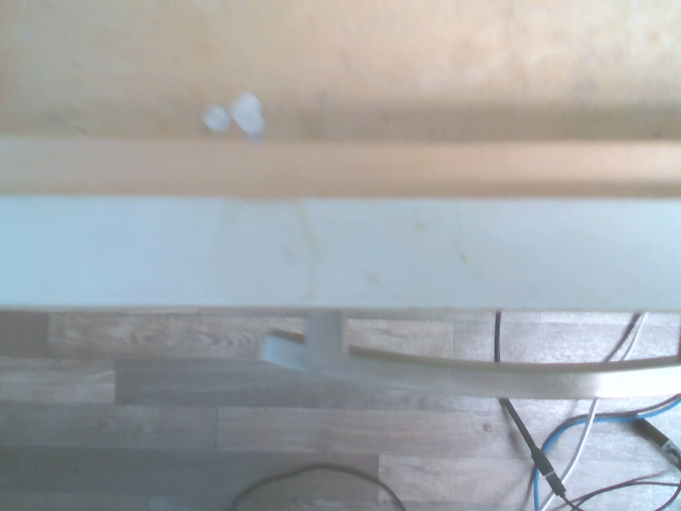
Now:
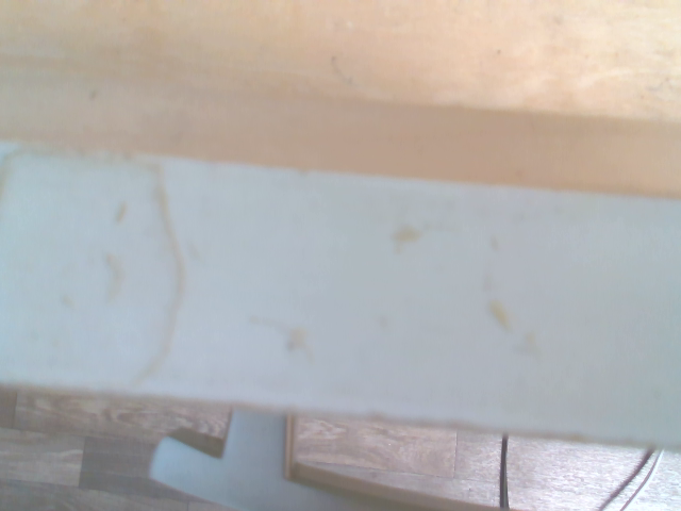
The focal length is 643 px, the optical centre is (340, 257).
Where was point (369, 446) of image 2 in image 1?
[375, 345]
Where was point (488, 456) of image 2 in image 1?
[483, 344]
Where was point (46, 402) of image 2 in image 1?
[75, 331]
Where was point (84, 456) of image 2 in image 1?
[117, 375]
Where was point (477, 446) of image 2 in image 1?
[472, 336]
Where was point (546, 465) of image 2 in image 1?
[535, 348]
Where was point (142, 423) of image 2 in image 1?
[166, 342]
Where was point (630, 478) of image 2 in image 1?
[612, 353]
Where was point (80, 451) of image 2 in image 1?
[112, 372]
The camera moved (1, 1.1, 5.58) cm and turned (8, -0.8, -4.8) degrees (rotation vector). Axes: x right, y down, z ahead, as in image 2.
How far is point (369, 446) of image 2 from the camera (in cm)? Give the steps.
Match in image 1: (375, 345)
Lens distortion: small
With the camera's turn undone = (375, 345) rotated by (-8, 0.8, 4.8) degrees = (374, 442)
Shift in x = 374 − 369 = 5 px, too small to triangulate
Depth by eye ≈ 86.7 cm
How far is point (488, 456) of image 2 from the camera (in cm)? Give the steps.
Match in image 1: (483, 344)
Lens distortion: small
With the camera's turn undone = (483, 344) rotated by (-8, 0.8, 4.8) degrees = (485, 451)
Shift in y = 451 − 456 = -5 px, too small to triangulate
Depth by eye ≈ 86.0 cm
